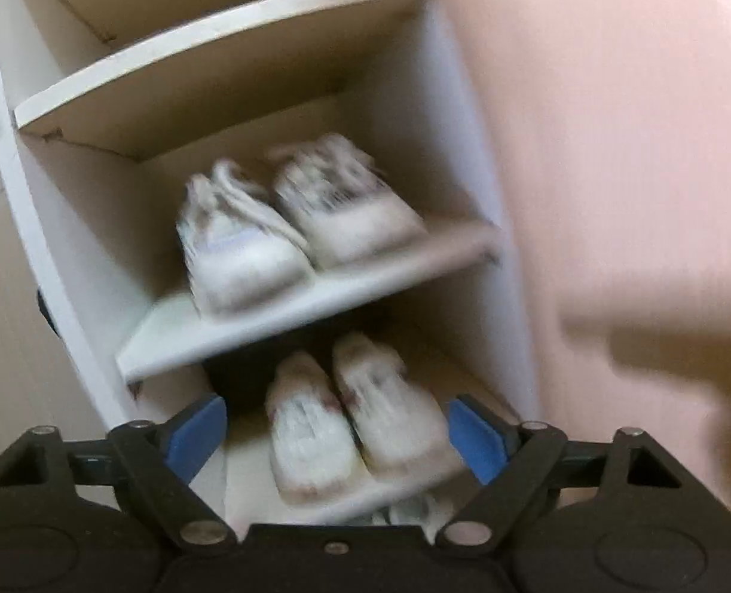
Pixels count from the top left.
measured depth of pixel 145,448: 78 mm
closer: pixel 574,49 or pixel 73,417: pixel 574,49
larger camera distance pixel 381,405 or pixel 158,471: pixel 381,405
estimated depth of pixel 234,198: 271 mm
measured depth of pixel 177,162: 517 mm
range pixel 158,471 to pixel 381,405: 298 mm
